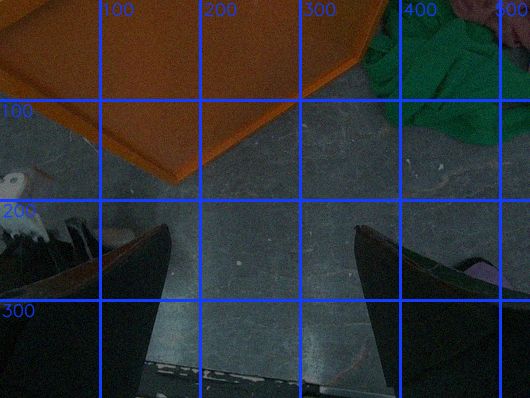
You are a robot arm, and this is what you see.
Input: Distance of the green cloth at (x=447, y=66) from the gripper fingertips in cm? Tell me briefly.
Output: Something like 38.1 centimeters.
